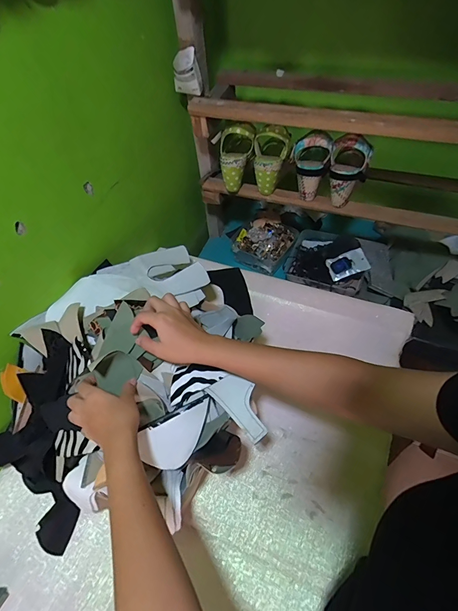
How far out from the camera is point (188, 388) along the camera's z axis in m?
0.504

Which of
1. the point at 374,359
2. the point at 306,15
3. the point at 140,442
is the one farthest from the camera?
the point at 306,15

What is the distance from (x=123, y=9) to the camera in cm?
56.8

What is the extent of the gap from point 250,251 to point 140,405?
0.578 m

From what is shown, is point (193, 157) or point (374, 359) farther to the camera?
point (193, 157)

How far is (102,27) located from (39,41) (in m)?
0.153

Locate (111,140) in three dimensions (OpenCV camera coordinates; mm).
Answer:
(-231, -324, 640)

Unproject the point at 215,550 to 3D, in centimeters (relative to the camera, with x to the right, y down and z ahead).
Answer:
(-2.0, 36.2, 51.3)

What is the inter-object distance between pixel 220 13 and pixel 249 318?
2.650 ft

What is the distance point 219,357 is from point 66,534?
0.370m

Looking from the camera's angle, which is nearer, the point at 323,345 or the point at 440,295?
the point at 323,345

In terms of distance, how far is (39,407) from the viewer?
0.542 meters

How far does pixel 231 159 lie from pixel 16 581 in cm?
83.7

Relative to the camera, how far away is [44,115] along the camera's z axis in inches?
19.07

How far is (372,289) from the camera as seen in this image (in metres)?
0.878

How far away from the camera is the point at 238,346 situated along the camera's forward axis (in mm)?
461

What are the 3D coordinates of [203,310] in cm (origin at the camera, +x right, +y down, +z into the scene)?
(-4.9, 0.8, 64.4)

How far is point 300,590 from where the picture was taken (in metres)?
0.481

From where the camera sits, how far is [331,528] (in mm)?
519

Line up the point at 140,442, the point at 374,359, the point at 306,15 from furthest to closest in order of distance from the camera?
the point at 306,15
the point at 374,359
the point at 140,442

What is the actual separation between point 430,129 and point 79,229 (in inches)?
25.96

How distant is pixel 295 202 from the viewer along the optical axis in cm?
79.7

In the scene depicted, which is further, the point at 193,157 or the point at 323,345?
the point at 193,157
